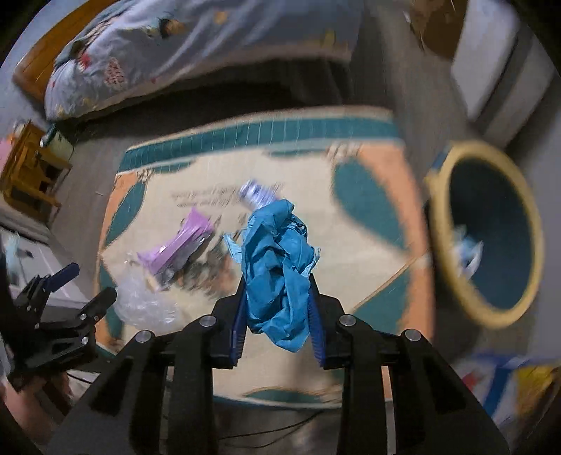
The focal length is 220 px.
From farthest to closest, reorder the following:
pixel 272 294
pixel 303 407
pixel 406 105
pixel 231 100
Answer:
pixel 231 100 > pixel 406 105 > pixel 303 407 > pixel 272 294

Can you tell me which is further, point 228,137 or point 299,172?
point 228,137

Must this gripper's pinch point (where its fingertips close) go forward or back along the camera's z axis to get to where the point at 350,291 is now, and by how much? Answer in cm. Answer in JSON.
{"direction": "forward", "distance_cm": 8.5}

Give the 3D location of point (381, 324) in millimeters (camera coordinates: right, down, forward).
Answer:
(111, 102, 196)

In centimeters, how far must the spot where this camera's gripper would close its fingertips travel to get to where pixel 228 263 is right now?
13.5

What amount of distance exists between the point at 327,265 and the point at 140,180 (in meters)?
0.336

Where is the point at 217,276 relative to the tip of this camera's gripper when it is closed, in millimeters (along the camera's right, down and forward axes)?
(-73, 20, 118)

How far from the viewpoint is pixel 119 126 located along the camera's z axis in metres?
0.798

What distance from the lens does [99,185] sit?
2.261 feet

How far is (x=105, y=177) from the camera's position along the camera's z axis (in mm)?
694

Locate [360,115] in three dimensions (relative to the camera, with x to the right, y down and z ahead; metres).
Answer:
(0.126, -0.173, 0.277)

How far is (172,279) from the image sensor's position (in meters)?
0.255

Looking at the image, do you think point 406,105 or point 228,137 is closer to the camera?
point 228,137

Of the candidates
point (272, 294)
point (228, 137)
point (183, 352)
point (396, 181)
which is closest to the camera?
point (183, 352)

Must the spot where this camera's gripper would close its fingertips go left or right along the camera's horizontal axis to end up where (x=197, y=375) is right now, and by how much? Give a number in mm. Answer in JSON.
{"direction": "left", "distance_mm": 24}

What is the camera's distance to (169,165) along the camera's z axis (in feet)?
1.035

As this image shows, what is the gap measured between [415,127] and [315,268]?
2.018ft

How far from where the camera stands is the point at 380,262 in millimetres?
217

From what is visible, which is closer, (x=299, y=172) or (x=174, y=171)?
(x=299, y=172)

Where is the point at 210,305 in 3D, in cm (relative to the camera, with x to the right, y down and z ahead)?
(-8.0, 9.0, 23.7)

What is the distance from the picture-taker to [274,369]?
19.9cm

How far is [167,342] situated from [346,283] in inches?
7.54

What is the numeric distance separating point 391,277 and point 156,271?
27.8cm

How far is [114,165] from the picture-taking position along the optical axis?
70.2 centimetres

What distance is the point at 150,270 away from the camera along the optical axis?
0.233 metres

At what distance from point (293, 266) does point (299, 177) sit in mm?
186

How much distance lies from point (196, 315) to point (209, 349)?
19.8 cm
